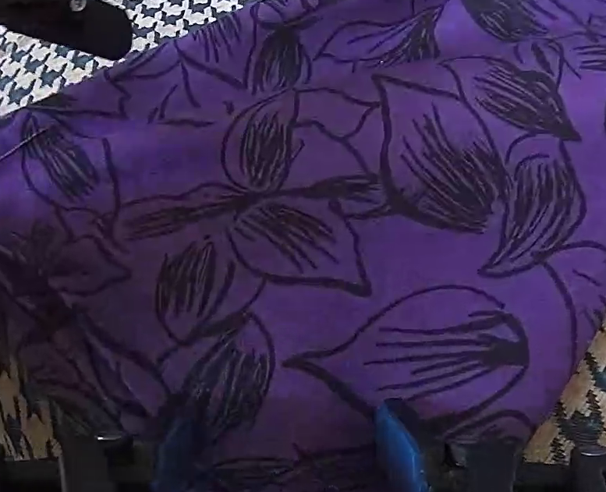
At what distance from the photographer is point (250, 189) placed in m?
0.217

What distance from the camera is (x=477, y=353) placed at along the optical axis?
0.166 meters

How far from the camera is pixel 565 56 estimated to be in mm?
226

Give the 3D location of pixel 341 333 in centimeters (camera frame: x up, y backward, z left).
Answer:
(-2.6, -17.4, -1.2)

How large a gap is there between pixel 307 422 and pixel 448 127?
0.128m

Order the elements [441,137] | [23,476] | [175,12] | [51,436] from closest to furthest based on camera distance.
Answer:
[23,476], [51,436], [441,137], [175,12]

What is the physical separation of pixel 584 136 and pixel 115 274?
0.616 feet

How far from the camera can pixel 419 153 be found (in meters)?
0.220

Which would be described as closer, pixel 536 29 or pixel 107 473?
pixel 107 473

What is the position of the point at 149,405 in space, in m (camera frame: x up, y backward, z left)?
(-0.047, -0.165, 0.046)

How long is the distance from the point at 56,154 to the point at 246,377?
0.130m

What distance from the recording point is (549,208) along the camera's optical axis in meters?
0.198

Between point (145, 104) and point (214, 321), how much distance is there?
0.400 ft

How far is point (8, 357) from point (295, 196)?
12.7 cm

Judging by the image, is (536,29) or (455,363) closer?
(455,363)

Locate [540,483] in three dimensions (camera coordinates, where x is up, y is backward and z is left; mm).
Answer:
(-37, -82, -38)

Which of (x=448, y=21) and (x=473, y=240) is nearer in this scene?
(x=473, y=240)

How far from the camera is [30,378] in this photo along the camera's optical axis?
190 mm

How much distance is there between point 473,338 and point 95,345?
119 millimetres

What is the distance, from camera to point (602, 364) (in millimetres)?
175

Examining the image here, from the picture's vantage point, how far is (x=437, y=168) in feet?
0.709

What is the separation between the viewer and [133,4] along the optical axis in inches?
14.68

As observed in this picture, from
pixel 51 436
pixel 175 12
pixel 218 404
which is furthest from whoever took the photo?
pixel 175 12
